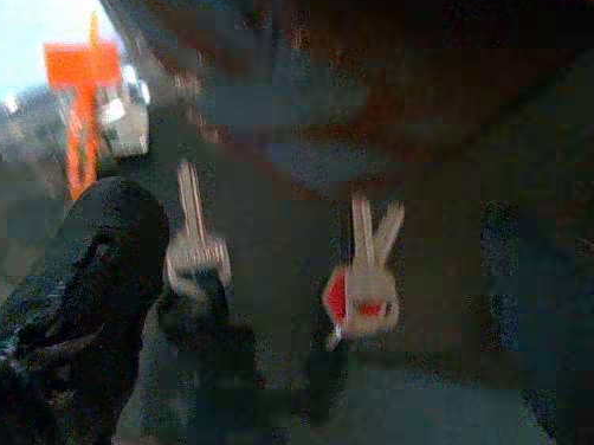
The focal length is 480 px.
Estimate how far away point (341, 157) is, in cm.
19.4
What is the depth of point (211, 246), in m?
0.173
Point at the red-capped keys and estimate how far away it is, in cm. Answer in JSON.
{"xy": [362, 282], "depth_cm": 17.8}
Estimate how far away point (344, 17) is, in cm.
21.7
